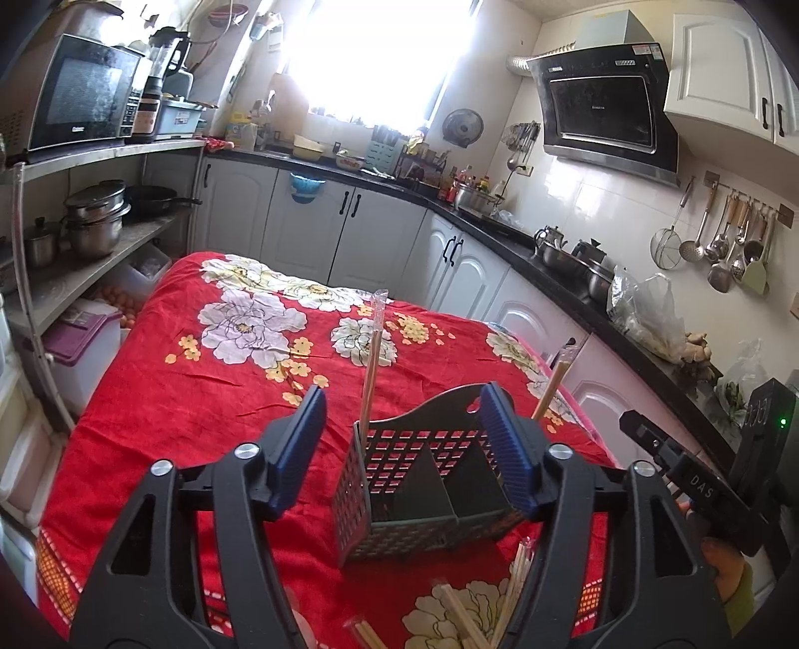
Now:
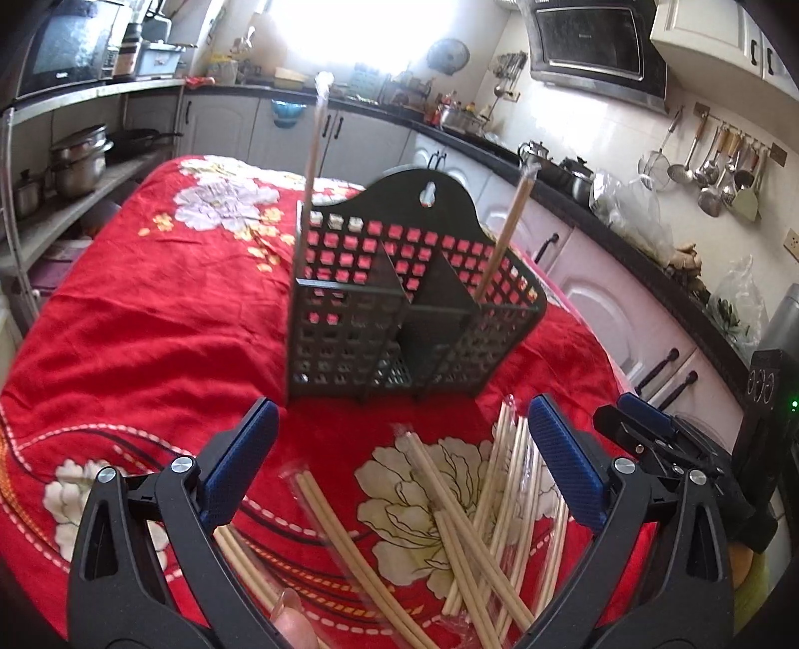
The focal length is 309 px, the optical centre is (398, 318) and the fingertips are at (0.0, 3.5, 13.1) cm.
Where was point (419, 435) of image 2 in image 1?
[451, 584]
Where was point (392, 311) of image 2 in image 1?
[442, 524]
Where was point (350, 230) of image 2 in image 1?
[401, 438]
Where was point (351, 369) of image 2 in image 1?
[399, 547]
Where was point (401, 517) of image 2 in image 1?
[437, 646]
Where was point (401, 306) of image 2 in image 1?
[451, 522]
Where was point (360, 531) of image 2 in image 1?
out of view
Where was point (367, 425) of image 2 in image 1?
[410, 580]
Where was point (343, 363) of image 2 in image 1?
[394, 546]
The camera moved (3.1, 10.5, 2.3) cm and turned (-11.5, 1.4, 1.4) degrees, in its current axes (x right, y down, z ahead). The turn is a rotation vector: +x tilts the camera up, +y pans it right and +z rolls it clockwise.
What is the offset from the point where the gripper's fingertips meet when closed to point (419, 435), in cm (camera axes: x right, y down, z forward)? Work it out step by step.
Same point in image 1: (451, 584)
Lens distortion: too large to triangulate
Depth ≈ 22.2 cm
Right of the camera ≈ 1.6 cm
Down from the camera ≈ 8.8 cm
From the fingertips = (right, down, depth) − fingertips = (1.6, 8.8, 22.2) − (0.0, 3.5, 13.1) = (1.6, 5.3, 9.1) cm
Would closing now pinch that exact spot? no
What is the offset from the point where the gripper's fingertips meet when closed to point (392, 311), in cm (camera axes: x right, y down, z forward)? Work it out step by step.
Same point in image 1: (442, 524)
Lens distortion: too large to triangulate
Depth ≈ 17.6 cm
Right of the camera = (x − centre x) × depth / focal length = (392 − 398) × 17.6 / 309 = -0.3 cm
Down from the camera = (y − centre y) × depth / focal length = (311 − 318) × 17.6 / 309 = -0.4 cm
From the fingertips = (right, down, depth) − fingertips = (-0.3, -0.4, 17.6) − (0.0, 3.5, 13.1) = (-0.3, -3.9, 4.5) cm
Would closing now pinch that exact spot? no
